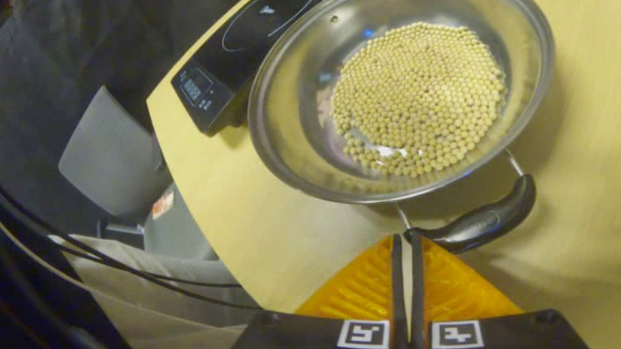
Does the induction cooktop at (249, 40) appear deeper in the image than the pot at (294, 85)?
yes
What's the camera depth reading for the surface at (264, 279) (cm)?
26.2 cm
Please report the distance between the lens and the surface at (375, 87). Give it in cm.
25.8 cm
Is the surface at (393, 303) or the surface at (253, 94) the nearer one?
the surface at (393, 303)
